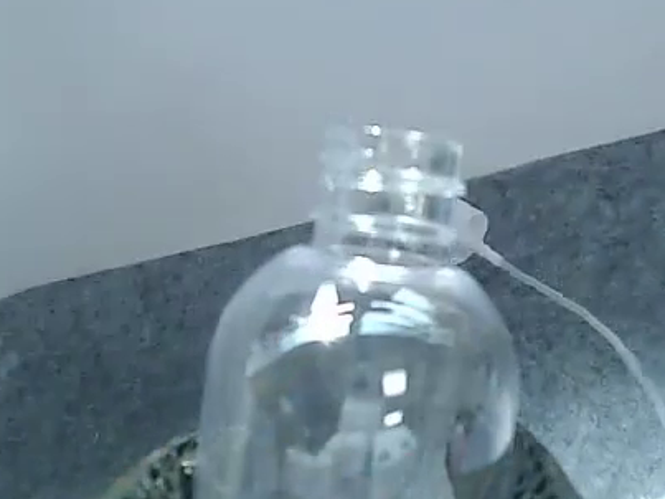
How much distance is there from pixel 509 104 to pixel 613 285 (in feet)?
0.26

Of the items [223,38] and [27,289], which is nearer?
[223,38]

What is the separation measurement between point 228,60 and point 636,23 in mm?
143

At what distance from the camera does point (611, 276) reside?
0.27 metres

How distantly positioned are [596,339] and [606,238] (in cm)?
4.4

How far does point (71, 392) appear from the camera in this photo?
29.5 cm

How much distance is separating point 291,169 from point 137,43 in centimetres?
7.7

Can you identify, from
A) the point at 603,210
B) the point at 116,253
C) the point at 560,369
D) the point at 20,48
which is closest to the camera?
the point at 20,48

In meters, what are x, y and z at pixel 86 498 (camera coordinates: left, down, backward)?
(0.088, 0.089, -0.268)

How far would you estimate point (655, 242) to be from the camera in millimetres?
278

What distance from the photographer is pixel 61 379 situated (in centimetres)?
30.0

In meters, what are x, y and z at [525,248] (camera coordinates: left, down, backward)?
(-0.076, 0.000, -0.289)

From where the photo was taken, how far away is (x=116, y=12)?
0.23 m

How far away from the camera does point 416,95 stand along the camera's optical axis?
27.5cm

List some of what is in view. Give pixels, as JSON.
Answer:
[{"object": "uncapped bottle", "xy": [360, 380]}]

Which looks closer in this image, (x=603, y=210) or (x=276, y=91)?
(x=276, y=91)

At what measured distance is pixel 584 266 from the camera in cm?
27.8

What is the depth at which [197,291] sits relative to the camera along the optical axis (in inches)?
12.21
